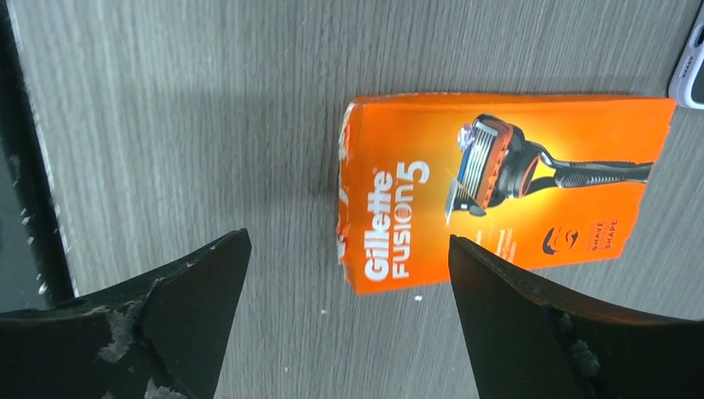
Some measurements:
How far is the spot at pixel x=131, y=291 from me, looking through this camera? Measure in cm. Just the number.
8.5

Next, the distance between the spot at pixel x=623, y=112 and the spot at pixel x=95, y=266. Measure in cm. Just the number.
28.0

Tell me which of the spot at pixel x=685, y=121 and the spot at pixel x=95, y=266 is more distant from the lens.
spot at pixel x=685, y=121

